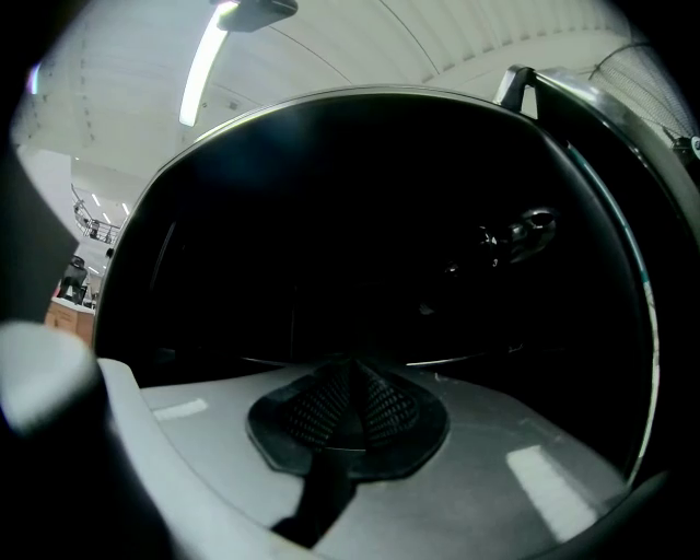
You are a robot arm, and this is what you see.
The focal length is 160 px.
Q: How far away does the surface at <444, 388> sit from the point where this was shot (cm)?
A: 6.5 centimetres
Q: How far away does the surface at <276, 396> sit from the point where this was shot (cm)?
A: 5.8 centimetres
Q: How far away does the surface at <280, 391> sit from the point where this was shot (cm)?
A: 6.1 centimetres
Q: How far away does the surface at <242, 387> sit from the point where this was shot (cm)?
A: 5.6 centimetres
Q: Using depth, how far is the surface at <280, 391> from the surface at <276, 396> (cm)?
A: 0.3 centimetres
